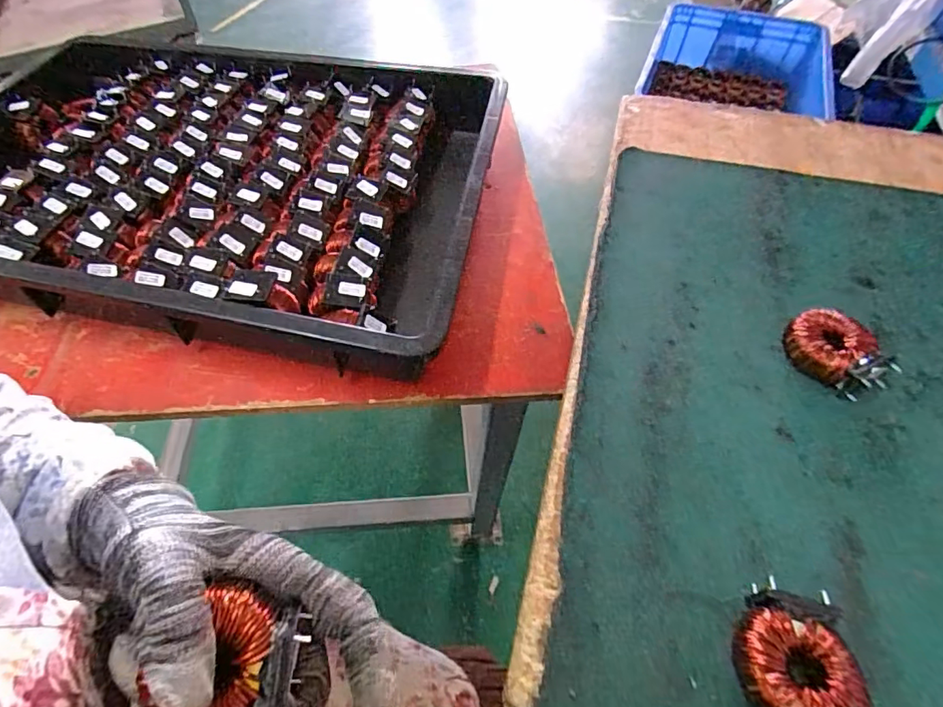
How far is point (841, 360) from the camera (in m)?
0.343
